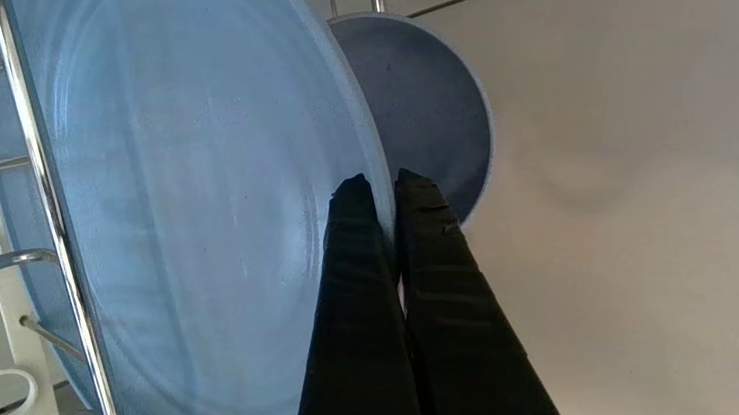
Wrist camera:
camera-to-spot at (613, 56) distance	267 mm.
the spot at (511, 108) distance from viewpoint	317 mm.
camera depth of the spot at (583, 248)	310 mm.
